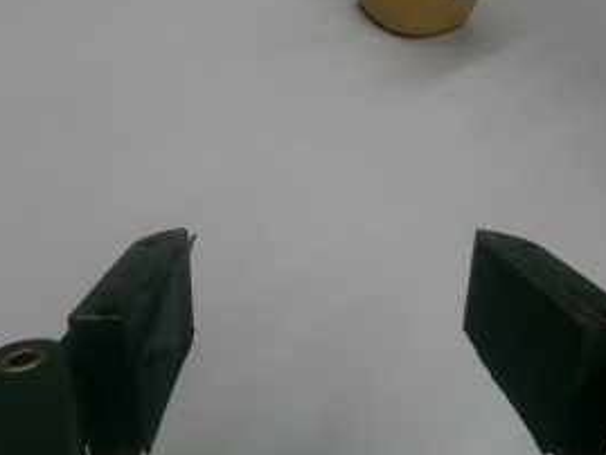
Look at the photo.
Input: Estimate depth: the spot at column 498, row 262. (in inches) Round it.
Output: The camera is 4 in from the spot at column 498, row 262.
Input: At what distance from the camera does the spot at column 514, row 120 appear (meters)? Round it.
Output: Close to 0.29 m.
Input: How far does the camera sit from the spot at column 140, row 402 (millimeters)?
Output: 72 mm, roughly.
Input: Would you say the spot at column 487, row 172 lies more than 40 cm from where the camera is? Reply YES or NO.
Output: NO
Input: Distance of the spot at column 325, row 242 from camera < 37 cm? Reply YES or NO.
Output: YES
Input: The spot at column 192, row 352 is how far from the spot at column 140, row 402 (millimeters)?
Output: Around 97 mm.
